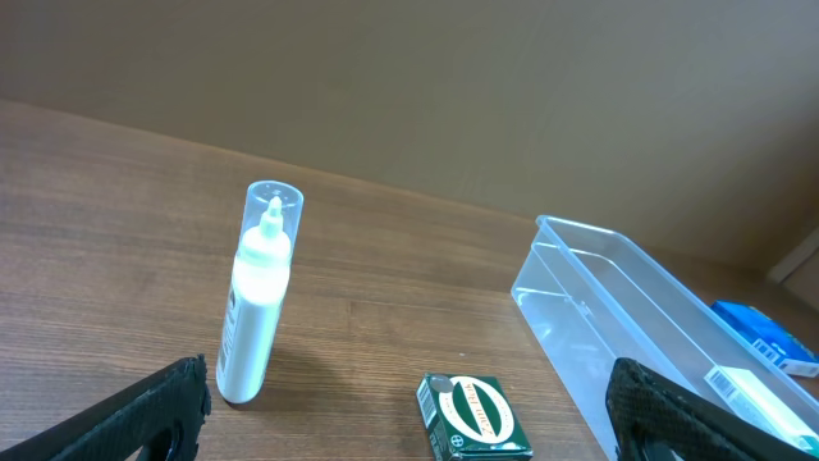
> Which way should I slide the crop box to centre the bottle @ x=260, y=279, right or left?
Left.
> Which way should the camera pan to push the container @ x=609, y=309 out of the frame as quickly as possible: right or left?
Left.
